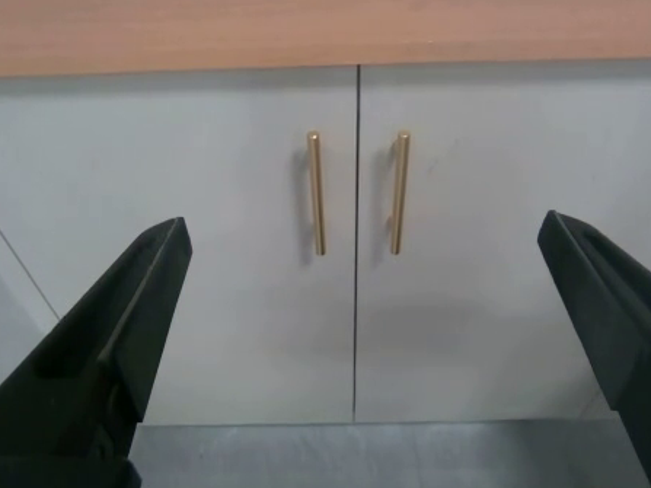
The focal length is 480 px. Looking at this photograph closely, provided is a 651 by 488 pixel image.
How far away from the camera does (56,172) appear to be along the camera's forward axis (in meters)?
0.453

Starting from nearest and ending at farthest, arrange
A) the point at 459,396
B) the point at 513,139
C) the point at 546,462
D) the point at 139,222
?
the point at 513,139 < the point at 139,222 < the point at 459,396 < the point at 546,462

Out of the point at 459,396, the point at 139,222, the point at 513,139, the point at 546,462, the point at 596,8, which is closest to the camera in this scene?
the point at 596,8

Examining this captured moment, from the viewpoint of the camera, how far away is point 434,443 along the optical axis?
2.999 ft

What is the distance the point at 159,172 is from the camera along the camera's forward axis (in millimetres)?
451

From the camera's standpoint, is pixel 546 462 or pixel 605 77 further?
pixel 546 462

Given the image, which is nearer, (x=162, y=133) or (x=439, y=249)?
(x=162, y=133)

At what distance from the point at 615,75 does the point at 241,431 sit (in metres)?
0.860

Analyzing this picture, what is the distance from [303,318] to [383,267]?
0.133 meters

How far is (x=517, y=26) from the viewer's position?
350 mm

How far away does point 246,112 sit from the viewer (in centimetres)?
40.6

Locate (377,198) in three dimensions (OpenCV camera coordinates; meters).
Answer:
(0.051, -0.044, 0.469)

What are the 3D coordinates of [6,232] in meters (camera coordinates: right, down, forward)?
(-0.344, -0.012, 0.511)

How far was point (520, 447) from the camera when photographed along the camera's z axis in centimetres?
90.3

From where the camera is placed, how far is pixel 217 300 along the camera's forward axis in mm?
582

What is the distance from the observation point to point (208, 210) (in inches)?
18.96

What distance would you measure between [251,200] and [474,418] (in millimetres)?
592

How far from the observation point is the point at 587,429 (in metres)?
0.922

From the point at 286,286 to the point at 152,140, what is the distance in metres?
0.224

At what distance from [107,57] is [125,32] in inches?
0.96

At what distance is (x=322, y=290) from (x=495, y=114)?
0.908 feet

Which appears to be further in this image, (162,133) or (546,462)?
(546,462)

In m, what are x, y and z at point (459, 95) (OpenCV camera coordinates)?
(0.111, -0.123, 0.392)
